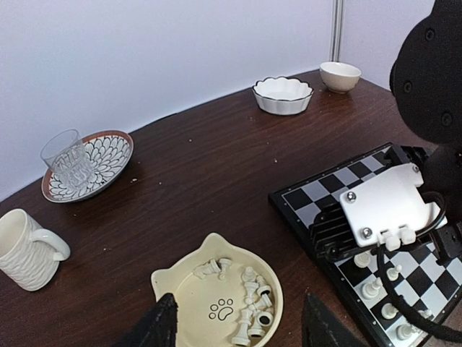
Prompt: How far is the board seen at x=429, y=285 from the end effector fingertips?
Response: approx. 270 millimeters

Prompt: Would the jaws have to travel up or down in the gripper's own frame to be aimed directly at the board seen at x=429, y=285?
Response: down

